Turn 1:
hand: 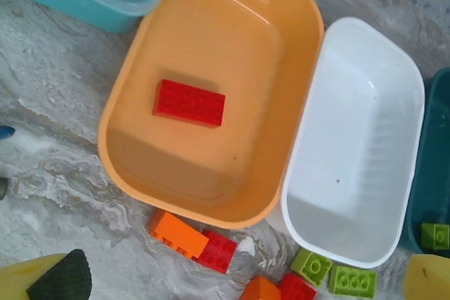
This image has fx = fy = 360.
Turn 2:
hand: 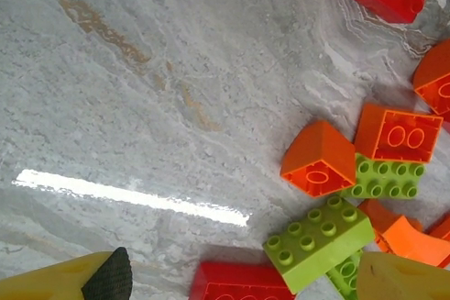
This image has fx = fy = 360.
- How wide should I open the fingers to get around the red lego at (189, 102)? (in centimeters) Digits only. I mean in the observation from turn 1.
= 3.3
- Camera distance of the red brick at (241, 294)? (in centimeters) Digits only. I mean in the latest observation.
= 21.9
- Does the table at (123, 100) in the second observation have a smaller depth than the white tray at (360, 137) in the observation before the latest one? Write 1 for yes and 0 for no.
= 1
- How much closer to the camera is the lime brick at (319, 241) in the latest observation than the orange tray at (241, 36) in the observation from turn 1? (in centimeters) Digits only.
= 17.0
